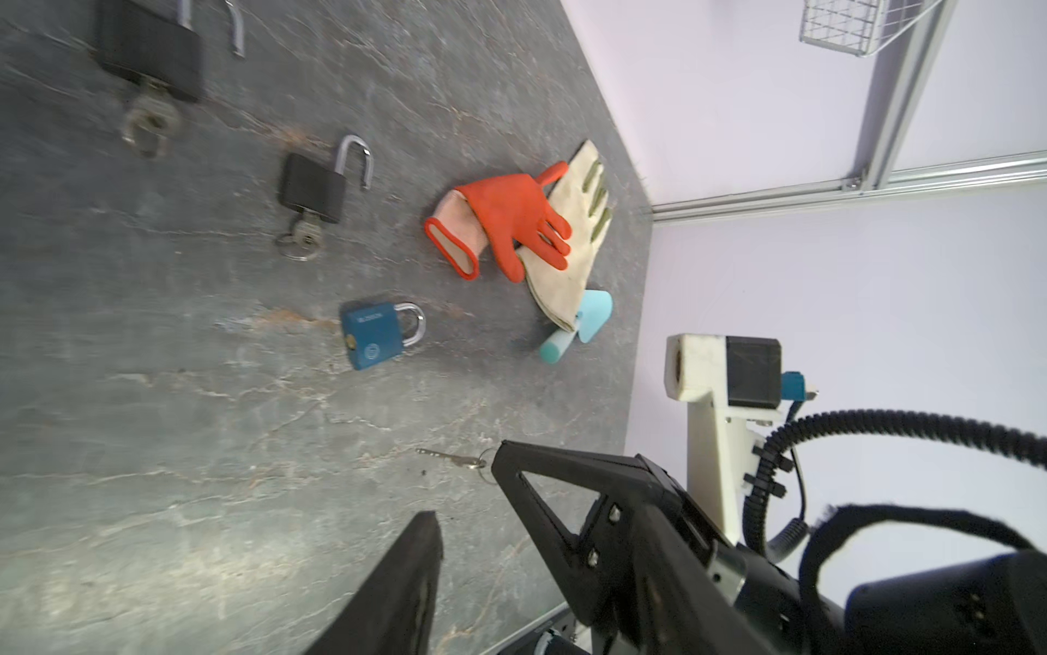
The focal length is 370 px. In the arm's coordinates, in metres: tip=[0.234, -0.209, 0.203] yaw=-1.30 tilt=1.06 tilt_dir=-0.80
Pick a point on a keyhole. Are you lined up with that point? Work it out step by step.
Keyhole: pixel (350, 342)
Where the gripper would land if lowered straight down: (223, 420)
Error right in the image ≈ 0.066 m
Error up in the image ≈ 0.033 m
Image right, in the arm's axes = (cos(yaw), sin(yaw)) = (cos(-1.30), sin(-1.30)) = (0.267, -0.964)
Image up, in the arm's axes = (-sin(yaw), cos(yaw)) = (0.964, 0.267)
Move = error right × image right + error up × image up = 0.066 × (0.267, -0.964) + 0.033 × (0.964, 0.267) = (0.049, -0.055) m
Target = tip + move = (0.234, -0.209) + (0.049, -0.055) = (0.283, -0.264) m
Distance to move = √(0.049² + (-0.055)²) = 0.074 m
Lined up (within 0.02 m)? 0.074 ≥ 0.02, so no
